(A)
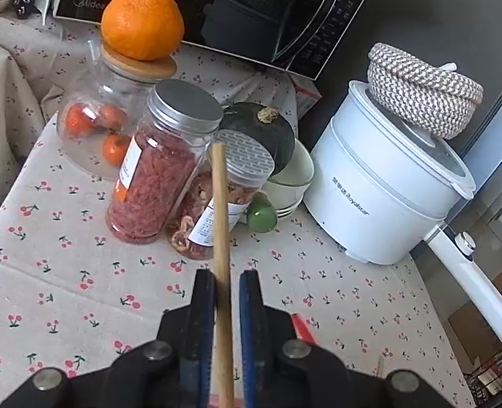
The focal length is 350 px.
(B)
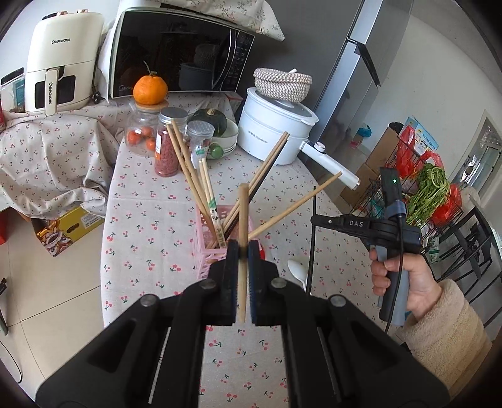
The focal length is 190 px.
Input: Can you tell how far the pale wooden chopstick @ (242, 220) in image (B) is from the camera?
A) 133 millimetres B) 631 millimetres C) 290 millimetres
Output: A) 133 millimetres
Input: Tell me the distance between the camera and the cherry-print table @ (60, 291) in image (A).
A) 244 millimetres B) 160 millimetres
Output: A) 244 millimetres
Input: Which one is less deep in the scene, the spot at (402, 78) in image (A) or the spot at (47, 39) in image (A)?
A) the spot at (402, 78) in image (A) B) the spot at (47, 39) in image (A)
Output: B) the spot at (47, 39) in image (A)
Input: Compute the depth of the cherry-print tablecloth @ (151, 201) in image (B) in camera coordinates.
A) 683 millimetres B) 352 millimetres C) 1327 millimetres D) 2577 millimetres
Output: B) 352 millimetres
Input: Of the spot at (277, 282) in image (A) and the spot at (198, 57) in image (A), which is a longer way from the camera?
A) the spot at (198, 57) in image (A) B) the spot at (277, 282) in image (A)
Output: A) the spot at (198, 57) in image (A)
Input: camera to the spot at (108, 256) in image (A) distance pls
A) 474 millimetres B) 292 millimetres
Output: B) 292 millimetres
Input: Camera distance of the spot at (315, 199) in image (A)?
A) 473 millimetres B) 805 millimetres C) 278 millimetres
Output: A) 473 millimetres
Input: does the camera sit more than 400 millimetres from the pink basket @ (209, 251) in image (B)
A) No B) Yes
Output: A) No
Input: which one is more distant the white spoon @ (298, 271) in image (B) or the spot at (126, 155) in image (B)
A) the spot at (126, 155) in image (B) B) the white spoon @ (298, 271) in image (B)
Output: A) the spot at (126, 155) in image (B)
